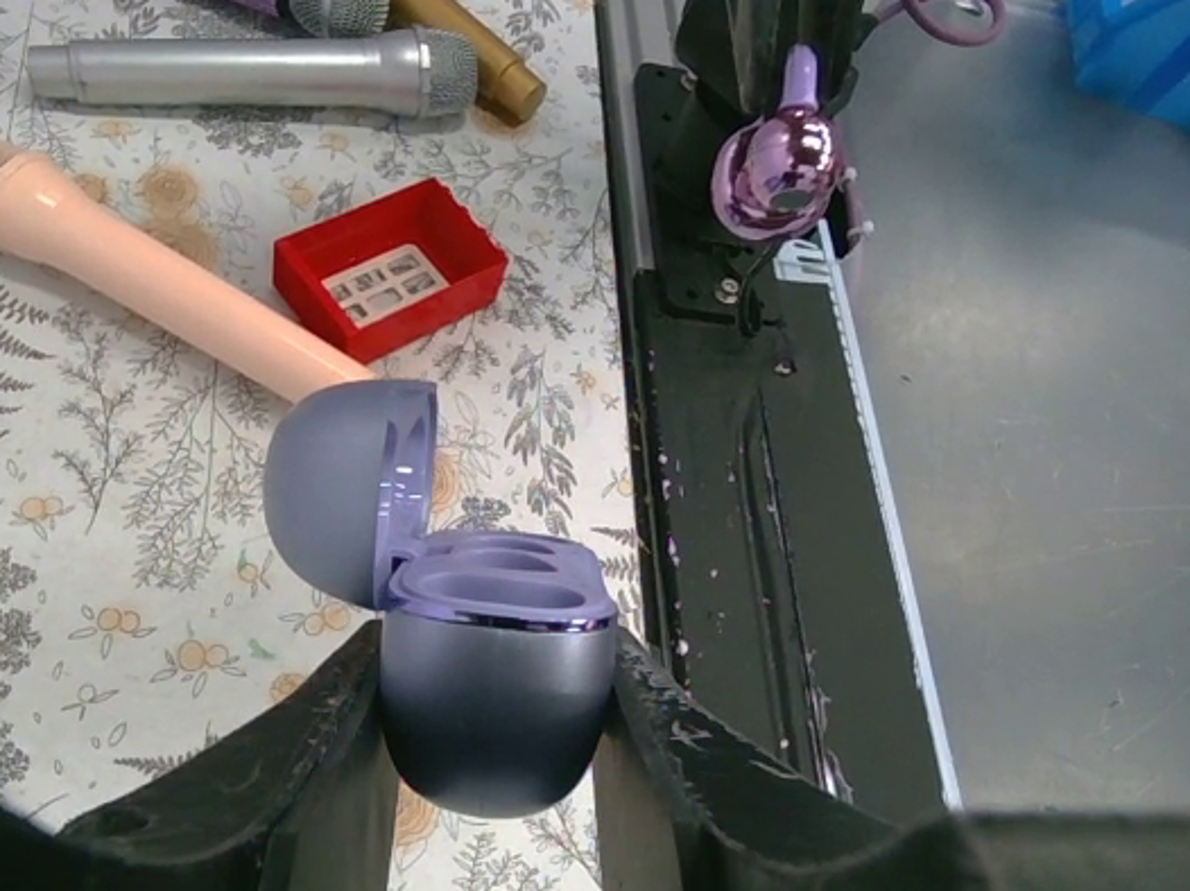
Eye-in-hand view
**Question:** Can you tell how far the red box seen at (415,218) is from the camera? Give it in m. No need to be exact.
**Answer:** 0.51 metres from the camera.

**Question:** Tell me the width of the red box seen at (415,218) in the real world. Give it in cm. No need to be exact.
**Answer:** Probably around 7 centimetres.

